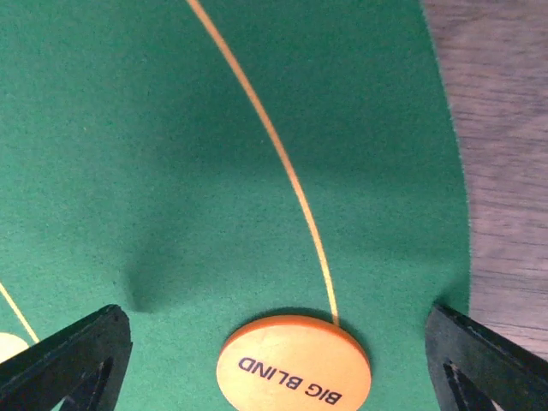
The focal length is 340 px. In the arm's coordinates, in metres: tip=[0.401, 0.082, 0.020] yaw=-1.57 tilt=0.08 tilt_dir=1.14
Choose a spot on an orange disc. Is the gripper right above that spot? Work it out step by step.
Orange disc: pixel (288, 363)
Going straight down, the gripper lands at: (277, 326)
Gap right in the image ≈ 0.003 m
Gap up in the image ≈ -0.014 m
Image right, in the arm's axes = (cos(yaw), sin(yaw)) = (cos(-1.57), sin(-1.57)) = (0.001, -1.000)
Image up, in the arm's axes = (-sin(yaw), cos(yaw)) = (1.000, 0.001)
Move = gap right × image right + gap up × image up = 0.003 × (0.001, -1.000) + (-0.014) × (1.000, 0.001) = (-0.014, -0.003) m
Target = tip + move = (0.401, 0.082) + (-0.014, -0.003) = (0.387, 0.079) m
Length of the move = √((-0.014)² + (-0.003)²) = 0.014 m
Lined up (within 0.02 m)? 0.014 < 0.02, so yes
